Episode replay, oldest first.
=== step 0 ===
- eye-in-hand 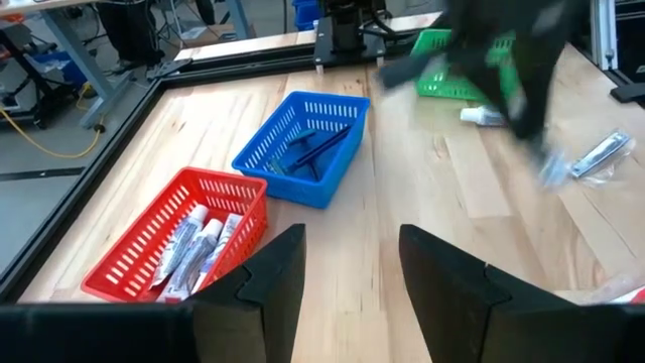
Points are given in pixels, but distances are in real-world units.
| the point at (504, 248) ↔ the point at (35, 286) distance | 48 cm |
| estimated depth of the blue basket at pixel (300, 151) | 42 cm |
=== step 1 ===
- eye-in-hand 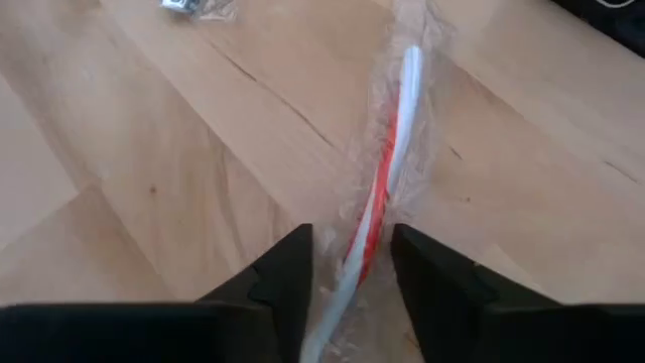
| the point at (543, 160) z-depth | 9 cm |
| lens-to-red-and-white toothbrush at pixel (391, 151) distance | 9 cm |
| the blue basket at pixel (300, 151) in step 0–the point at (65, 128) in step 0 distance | 265 cm |
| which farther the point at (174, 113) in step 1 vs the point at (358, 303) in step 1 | the point at (174, 113) in step 1 |
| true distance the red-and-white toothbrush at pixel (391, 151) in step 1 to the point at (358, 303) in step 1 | 4 cm |
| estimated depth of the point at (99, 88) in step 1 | 11 cm |
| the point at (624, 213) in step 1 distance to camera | 9 cm |
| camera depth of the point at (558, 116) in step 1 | 10 cm |
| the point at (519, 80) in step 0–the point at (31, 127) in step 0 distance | 313 cm |
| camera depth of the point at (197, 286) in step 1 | 9 cm |
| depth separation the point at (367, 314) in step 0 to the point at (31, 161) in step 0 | 180 cm |
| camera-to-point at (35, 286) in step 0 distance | 35 cm |
